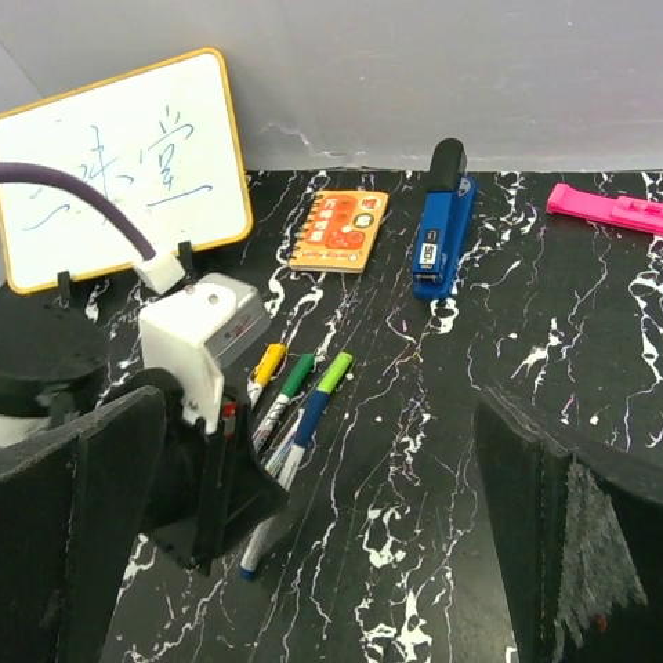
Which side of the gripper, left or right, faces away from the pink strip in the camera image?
left
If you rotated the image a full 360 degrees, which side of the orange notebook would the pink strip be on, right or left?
right
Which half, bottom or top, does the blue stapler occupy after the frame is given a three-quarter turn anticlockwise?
bottom
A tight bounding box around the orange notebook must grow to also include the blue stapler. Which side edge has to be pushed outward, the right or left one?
right
